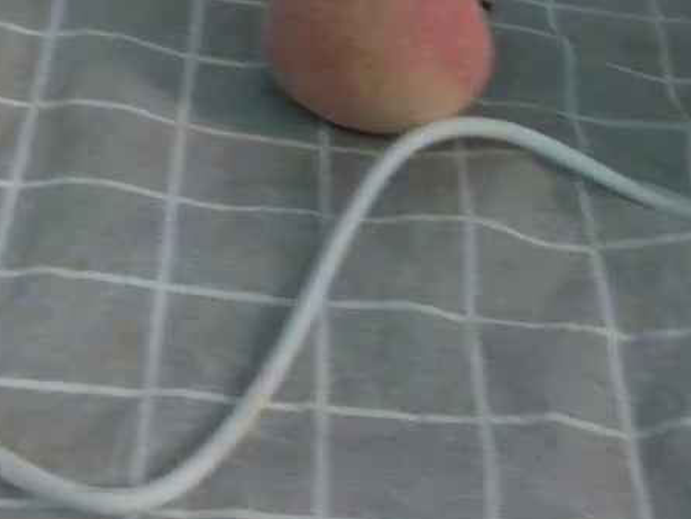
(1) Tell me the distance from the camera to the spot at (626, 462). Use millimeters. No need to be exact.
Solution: 390
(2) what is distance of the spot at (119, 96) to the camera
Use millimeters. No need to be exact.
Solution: 451
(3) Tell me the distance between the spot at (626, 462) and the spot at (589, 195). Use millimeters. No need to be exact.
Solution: 107
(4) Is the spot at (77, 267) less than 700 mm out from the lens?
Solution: Yes
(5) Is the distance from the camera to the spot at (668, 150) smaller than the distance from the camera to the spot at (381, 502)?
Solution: No
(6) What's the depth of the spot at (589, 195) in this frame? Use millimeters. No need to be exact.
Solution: 462
